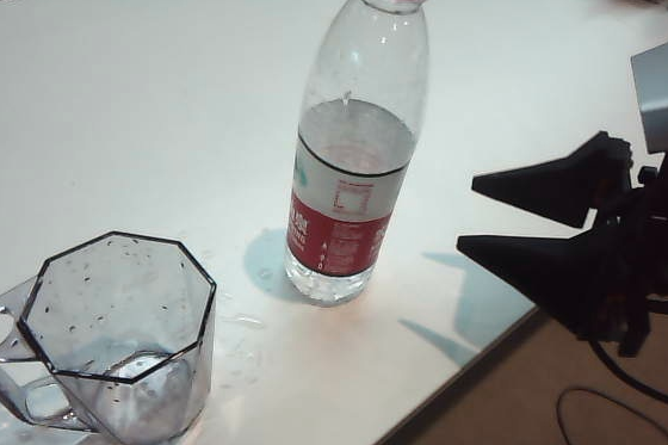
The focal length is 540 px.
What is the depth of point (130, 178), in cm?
42.1
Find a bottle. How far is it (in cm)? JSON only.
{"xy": [359, 125], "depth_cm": 27.1}
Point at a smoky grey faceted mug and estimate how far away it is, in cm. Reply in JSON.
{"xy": [116, 315], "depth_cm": 29.7}
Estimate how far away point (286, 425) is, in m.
0.326
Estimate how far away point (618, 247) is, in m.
0.281
